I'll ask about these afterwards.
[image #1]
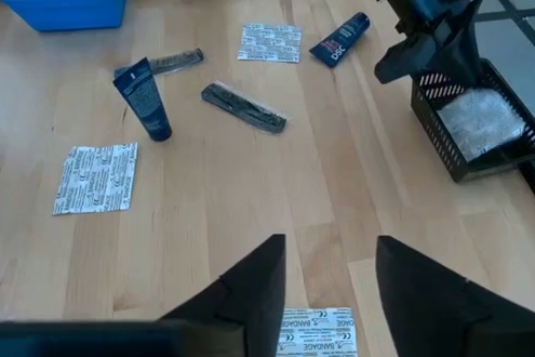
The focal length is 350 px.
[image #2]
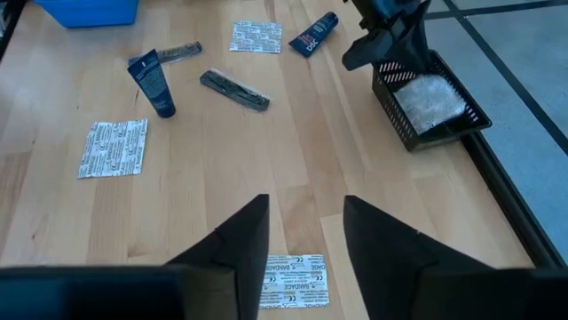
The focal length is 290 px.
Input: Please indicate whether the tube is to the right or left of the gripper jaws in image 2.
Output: left
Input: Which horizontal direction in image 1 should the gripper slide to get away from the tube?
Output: right
